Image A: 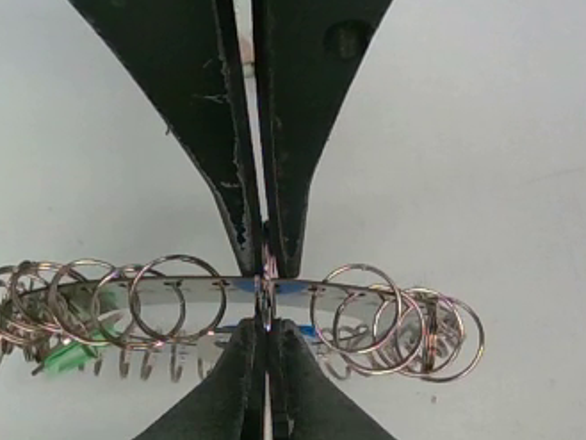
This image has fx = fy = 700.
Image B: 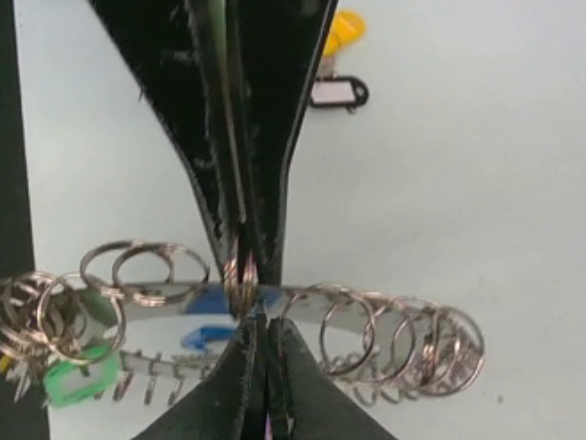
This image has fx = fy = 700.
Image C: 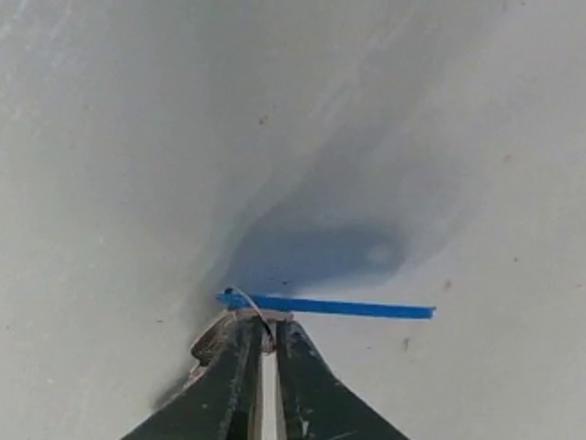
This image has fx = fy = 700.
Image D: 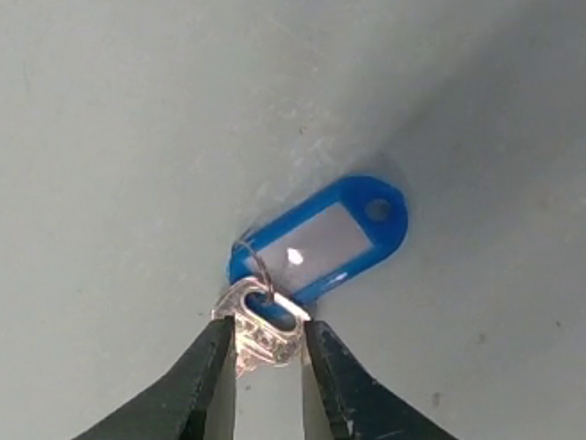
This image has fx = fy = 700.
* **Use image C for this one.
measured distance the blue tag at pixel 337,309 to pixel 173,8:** 0.08 m
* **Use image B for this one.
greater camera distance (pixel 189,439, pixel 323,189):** pixel 323,189
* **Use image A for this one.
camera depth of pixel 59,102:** 0.37 m
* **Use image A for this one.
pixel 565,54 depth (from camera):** 0.52 m
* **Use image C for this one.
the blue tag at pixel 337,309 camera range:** 0.17 m
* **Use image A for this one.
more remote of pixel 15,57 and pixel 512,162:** pixel 512,162
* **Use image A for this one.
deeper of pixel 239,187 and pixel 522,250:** pixel 522,250
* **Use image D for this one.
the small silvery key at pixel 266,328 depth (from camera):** 0.18 m
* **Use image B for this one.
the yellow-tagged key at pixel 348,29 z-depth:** 0.47 m
